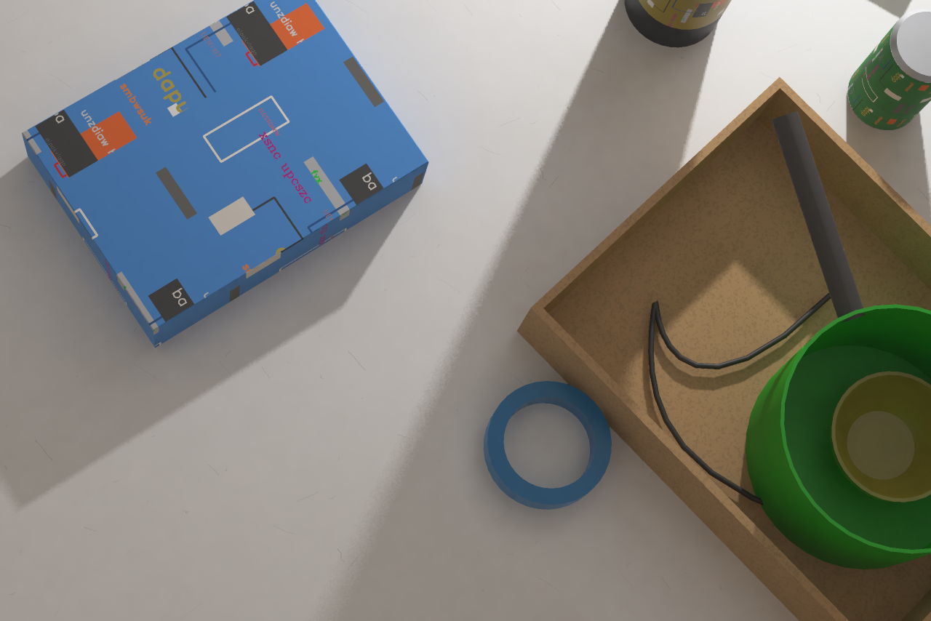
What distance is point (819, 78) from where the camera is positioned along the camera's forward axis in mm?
1739

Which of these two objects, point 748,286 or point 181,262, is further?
point 748,286

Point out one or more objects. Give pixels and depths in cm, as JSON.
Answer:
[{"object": "can", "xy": [894, 75], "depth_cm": 163.5}, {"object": "box", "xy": [225, 161], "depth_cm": 159.0}]

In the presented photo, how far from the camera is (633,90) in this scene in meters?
1.714

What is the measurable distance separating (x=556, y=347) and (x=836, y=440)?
249 millimetres

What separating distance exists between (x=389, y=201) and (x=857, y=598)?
511mm

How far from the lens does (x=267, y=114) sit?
1.605 meters

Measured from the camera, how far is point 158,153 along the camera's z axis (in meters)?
1.584

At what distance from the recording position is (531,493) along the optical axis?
1.584 metres

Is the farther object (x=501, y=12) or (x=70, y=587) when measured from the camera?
(x=501, y=12)

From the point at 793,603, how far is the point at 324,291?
0.462m

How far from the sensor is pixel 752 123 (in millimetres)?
1717

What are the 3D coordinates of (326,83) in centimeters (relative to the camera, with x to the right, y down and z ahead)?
(-11.5, -18.8, 161.8)

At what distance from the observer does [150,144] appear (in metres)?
1.586

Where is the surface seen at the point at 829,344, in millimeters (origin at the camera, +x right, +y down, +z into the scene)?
(307, 29, 1652)

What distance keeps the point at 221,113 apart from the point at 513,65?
26.8cm

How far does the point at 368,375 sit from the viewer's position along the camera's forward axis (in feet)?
5.305
